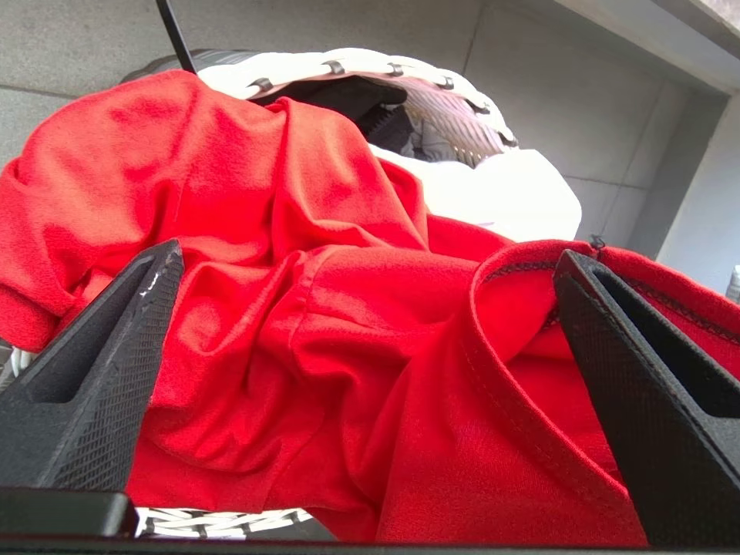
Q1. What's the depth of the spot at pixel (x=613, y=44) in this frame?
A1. about 93.6cm

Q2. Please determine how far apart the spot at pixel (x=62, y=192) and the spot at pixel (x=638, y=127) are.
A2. about 125.2cm

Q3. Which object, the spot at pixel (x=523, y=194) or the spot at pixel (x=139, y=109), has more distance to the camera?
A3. the spot at pixel (x=523, y=194)

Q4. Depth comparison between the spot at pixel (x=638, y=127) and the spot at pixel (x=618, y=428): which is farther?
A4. the spot at pixel (x=638, y=127)

